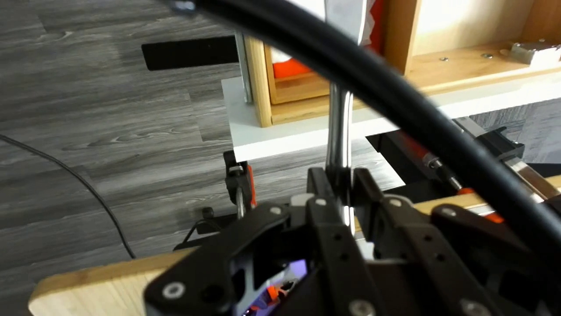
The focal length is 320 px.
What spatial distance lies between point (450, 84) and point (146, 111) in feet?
3.300

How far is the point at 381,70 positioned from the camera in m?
0.075

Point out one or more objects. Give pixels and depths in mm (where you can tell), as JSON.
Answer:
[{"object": "loose cable", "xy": [65, 166]}, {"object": "clamp", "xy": [238, 175], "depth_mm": 338}, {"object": "handle", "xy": [340, 122], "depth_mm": 163}]

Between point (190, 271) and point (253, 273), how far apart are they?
28 millimetres

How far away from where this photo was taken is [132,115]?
1107 mm

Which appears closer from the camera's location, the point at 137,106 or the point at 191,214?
the point at 137,106

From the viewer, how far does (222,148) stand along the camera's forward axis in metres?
1.265

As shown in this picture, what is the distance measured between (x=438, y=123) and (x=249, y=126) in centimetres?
27.1

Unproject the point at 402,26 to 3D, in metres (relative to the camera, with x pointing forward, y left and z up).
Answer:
(0.334, -0.125, 0.137)

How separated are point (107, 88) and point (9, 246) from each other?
87.5 cm

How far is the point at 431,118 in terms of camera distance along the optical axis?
0.250 ft

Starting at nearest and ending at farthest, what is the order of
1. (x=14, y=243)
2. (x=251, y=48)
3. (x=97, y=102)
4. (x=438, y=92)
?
(x=251, y=48), (x=438, y=92), (x=97, y=102), (x=14, y=243)

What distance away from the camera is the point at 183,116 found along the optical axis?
114.9 centimetres

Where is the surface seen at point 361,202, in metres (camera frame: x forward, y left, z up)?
(0.155, -0.038, -0.021)

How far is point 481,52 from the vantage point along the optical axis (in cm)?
40.1

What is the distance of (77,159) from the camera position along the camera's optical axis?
1166 mm

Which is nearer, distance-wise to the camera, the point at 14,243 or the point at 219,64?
the point at 219,64

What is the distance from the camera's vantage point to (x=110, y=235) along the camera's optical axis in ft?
4.654
